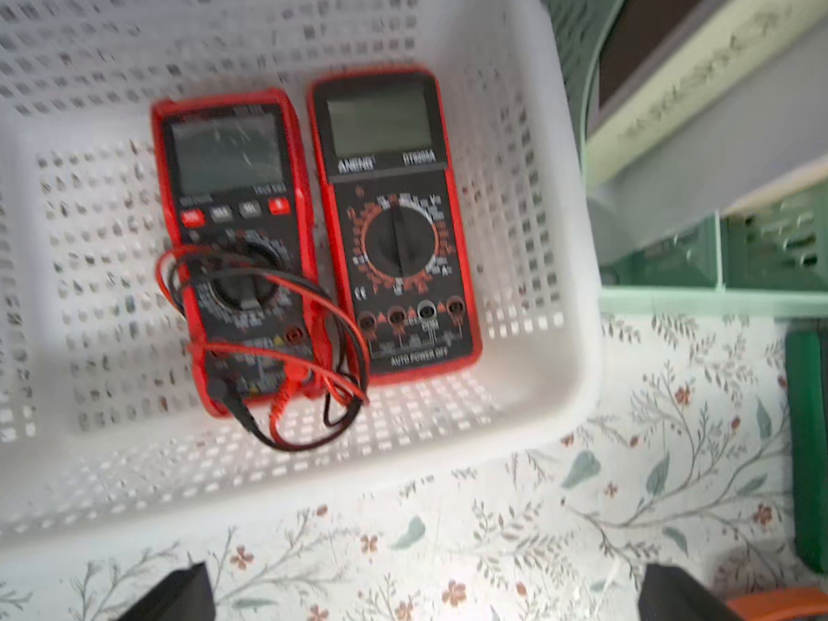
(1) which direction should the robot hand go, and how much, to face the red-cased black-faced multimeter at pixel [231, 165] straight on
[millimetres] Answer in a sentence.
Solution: Move 105mm left and 49mm up to align with the red-cased black-faced multimeter at pixel [231, 165].
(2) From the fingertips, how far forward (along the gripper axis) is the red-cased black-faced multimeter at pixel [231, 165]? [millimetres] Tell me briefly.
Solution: About 207mm along the axis.
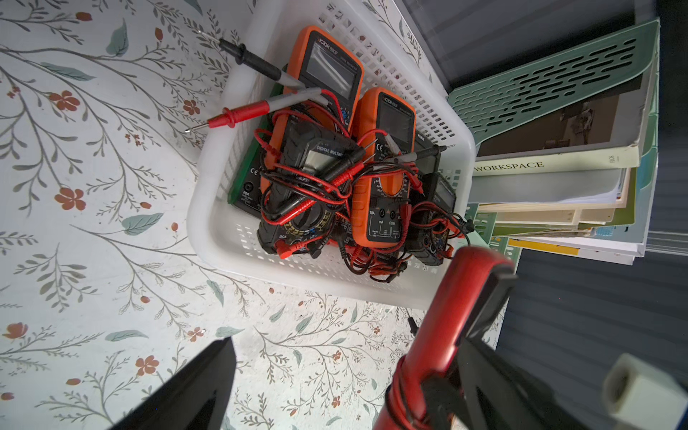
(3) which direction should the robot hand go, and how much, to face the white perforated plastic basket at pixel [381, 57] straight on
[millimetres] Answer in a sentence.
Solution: Move 44mm right and 114mm up to align with the white perforated plastic basket.
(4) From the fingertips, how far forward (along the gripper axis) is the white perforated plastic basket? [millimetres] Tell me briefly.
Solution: About 258mm along the axis.
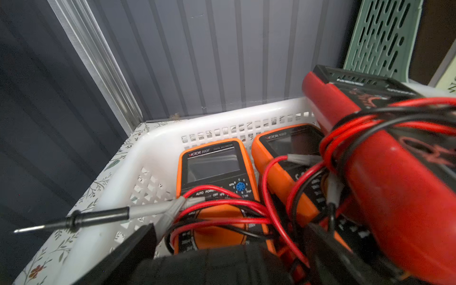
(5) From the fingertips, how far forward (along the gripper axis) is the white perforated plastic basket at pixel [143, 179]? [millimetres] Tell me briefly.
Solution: About 65mm along the axis.
